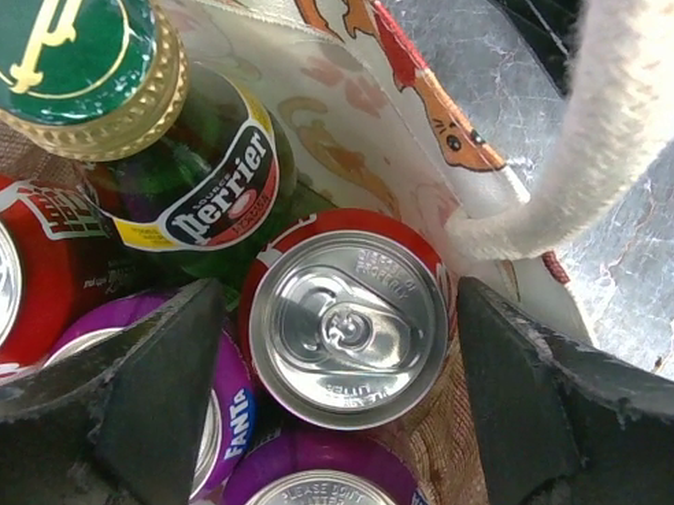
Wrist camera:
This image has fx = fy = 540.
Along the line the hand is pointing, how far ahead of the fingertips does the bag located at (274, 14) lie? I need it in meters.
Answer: The bag located at (274, 14): 0.045 m.
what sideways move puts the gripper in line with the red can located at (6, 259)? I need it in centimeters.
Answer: My estimate is 8.9 cm left.
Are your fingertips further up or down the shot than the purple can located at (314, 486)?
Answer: The fingertips are further up in the shot.
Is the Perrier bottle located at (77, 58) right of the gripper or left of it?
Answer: The answer is left.
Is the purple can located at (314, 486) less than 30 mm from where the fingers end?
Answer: nope
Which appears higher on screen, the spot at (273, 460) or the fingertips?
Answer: In the image, the fingertips appear higher than the spot at (273, 460).
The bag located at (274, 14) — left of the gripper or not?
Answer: yep
